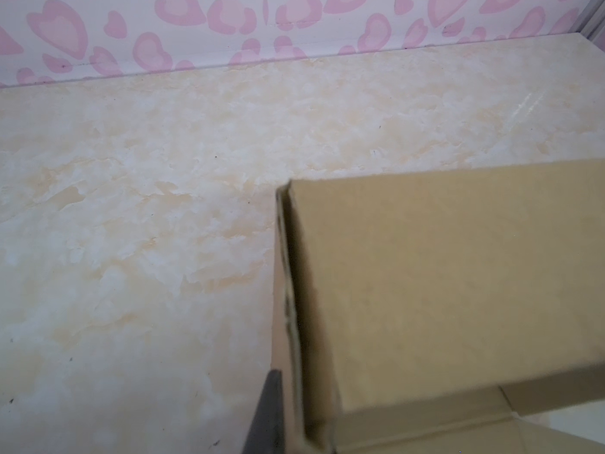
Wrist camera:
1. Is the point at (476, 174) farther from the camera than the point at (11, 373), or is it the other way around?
the point at (11, 373)
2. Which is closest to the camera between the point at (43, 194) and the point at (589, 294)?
Should be the point at (589, 294).
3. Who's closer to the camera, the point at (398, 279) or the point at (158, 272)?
Looks like the point at (398, 279).
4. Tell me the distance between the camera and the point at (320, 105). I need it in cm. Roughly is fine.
Approximately 42 centimeters.
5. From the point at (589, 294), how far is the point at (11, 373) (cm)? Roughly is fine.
It comes to 36 centimeters.
